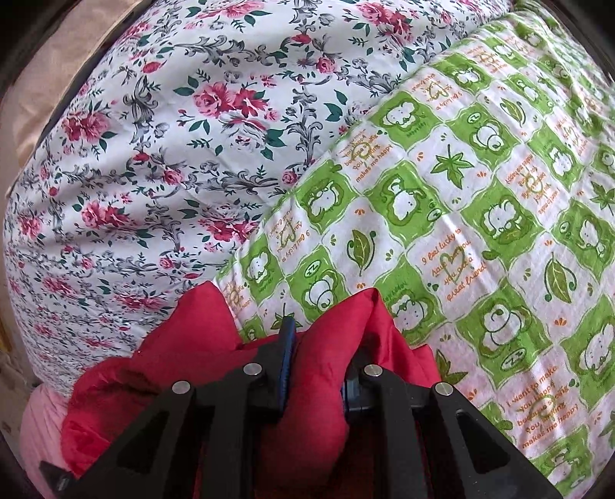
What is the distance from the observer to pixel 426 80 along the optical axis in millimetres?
127

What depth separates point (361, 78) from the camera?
0.144 metres

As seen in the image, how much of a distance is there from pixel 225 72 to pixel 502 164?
19.4 cm

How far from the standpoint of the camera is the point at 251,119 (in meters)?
0.146

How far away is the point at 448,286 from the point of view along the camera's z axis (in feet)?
0.366

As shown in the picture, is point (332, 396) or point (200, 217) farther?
point (200, 217)

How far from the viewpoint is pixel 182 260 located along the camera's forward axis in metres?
0.209

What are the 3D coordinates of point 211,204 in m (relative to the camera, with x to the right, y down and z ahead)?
(-0.084, -0.049, 0.182)

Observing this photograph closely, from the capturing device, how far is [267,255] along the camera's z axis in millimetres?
188

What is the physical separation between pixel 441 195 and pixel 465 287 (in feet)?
0.183

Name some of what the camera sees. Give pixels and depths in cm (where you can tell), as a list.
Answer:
- floral quilt [173, 154]: 14.2 cm
- pink cloth [42, 422]
- green checked sheet [481, 230]: 10.6 cm

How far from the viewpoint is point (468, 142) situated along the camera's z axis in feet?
0.371

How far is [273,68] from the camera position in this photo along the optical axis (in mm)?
126

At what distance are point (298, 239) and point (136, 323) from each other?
0.245 meters

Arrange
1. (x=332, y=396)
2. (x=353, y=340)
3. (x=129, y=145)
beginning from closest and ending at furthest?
(x=332, y=396) → (x=353, y=340) → (x=129, y=145)

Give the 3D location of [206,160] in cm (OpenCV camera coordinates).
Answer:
(-8.0, -7.8, 15.5)

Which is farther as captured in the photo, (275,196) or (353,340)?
(275,196)

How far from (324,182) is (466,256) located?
4.25 inches
